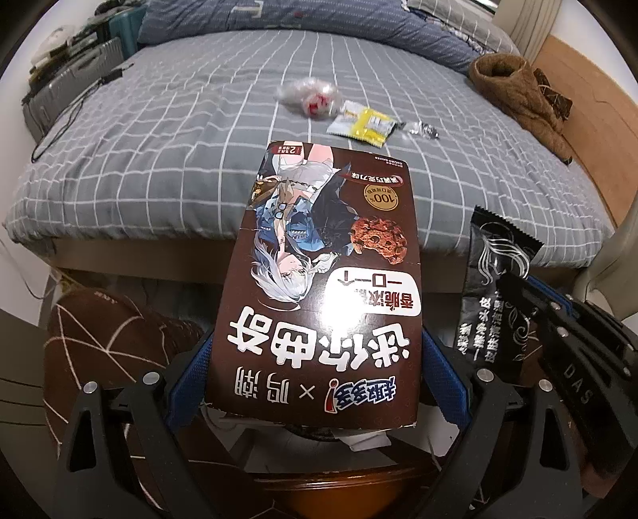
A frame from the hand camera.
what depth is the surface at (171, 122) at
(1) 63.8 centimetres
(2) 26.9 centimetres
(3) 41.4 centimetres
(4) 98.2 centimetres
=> (2) 26.9 centimetres
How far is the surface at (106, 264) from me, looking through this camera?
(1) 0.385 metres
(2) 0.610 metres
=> (1) 0.385 metres
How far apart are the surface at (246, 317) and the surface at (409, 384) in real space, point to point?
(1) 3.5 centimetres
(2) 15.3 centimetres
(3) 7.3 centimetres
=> (3) 7.3 centimetres
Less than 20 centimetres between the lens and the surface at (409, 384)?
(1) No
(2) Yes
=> (2) Yes
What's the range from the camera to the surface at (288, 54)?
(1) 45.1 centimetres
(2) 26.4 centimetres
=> (1) 45.1 centimetres
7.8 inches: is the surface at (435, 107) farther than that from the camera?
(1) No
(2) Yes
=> (2) Yes
